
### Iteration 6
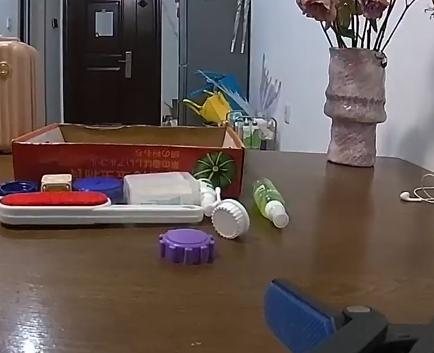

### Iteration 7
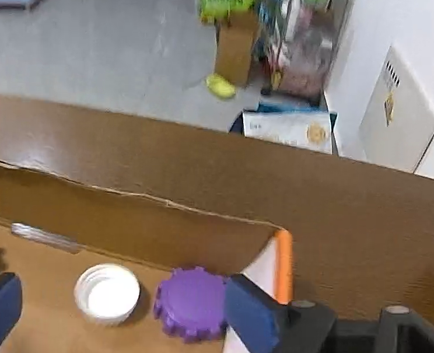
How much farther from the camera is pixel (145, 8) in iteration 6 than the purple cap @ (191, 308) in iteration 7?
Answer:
4583 mm
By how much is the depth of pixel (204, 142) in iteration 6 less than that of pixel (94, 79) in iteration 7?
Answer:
1110 mm
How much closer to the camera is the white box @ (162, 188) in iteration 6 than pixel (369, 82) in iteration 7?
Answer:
912 mm
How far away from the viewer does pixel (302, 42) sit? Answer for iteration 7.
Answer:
1847 mm
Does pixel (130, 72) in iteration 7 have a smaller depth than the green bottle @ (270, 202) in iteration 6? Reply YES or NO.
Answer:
NO
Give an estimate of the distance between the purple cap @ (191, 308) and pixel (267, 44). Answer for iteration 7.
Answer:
1972 mm
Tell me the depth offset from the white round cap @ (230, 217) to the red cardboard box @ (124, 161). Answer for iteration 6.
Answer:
142 mm
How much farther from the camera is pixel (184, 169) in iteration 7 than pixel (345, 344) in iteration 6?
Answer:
316 mm
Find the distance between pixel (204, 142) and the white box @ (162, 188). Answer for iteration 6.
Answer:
314 mm
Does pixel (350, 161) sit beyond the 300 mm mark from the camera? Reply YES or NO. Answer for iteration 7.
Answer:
YES
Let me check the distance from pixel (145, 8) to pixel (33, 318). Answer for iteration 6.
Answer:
5083 mm
